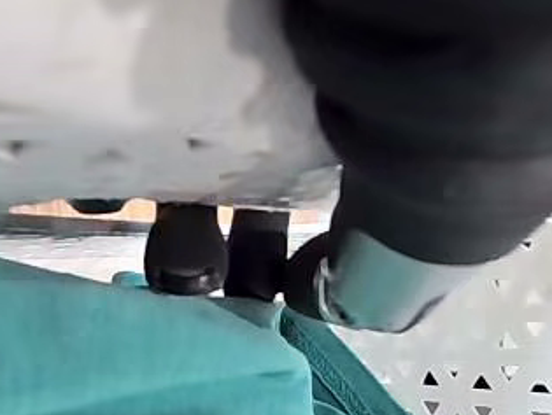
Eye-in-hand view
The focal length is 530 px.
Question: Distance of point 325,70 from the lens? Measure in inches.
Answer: Somewhere near 2.4 in.

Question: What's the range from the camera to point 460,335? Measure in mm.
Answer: The camera is 195 mm from point 460,335.

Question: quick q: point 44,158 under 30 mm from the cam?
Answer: no

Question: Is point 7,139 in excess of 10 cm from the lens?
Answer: no

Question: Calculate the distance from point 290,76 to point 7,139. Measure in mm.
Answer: roughly 35 mm

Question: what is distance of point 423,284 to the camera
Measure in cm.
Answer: The depth is 8.7 cm.

